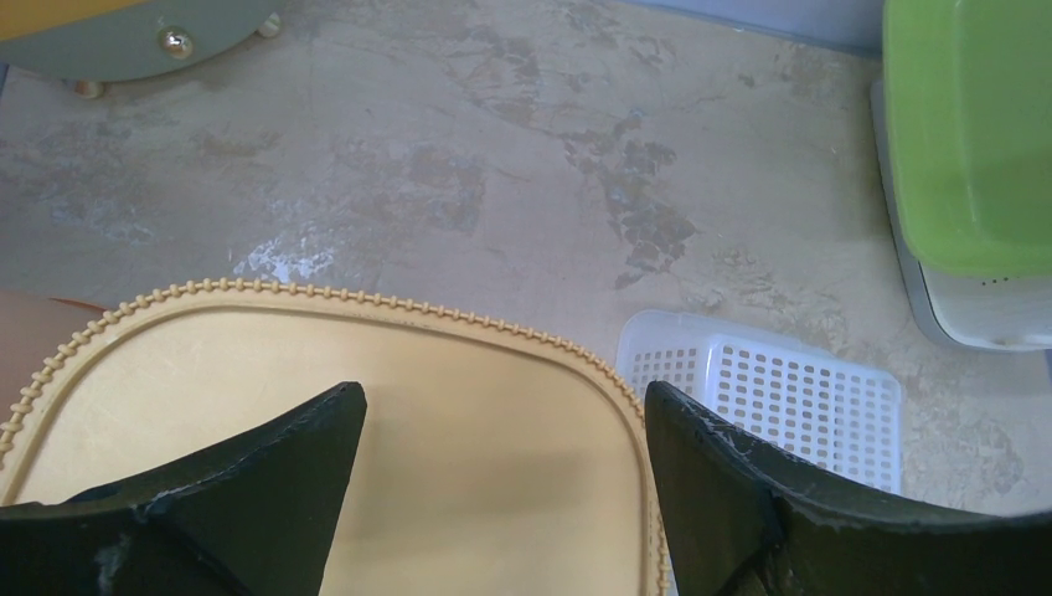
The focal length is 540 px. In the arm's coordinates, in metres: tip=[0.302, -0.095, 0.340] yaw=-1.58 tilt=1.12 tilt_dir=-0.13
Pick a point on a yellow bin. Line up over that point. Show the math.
Yellow bin: at (496, 484)
Spot straight below the gripper: (489, 398)
Gap right in the image ≈ 0.003 m
Gap up in the image ≈ -0.027 m
Image right, in the arm's axes = (cos(yaw), sin(yaw)) = (cos(-1.58), sin(-1.58)) = (-0.009, -1.000)
Image up, in the arm's axes = (-sin(yaw), cos(yaw)) = (1.000, -0.009)
Move = gap right × image right + gap up × image up = 0.003 × (-0.009, -1.000) + (-0.027) × (1.000, -0.009) = (-0.027, -0.003) m
Goal = tip + move = (0.302, -0.095) + (-0.027, -0.003) = (0.275, -0.098) m
Distance to move = √((-0.027)² + (-0.003)²) = 0.027 m
Lined up already (within 0.02 m)? 0.027 ≥ 0.02, so no
